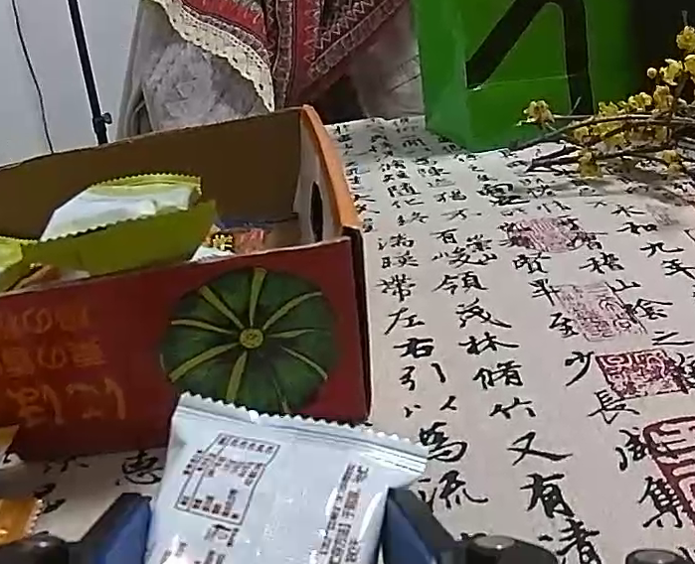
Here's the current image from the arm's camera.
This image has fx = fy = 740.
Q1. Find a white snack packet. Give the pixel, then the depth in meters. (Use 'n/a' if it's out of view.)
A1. x=267, y=560, 0.12 metres

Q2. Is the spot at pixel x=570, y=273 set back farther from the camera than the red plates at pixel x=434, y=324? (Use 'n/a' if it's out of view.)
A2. n/a

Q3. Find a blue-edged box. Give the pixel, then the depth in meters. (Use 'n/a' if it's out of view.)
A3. n/a

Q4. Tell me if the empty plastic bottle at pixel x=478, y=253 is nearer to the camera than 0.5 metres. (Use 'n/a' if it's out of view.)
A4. n/a

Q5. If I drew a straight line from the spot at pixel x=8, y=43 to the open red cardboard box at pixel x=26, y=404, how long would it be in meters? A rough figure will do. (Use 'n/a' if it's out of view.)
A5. Roughly 1.83 metres.

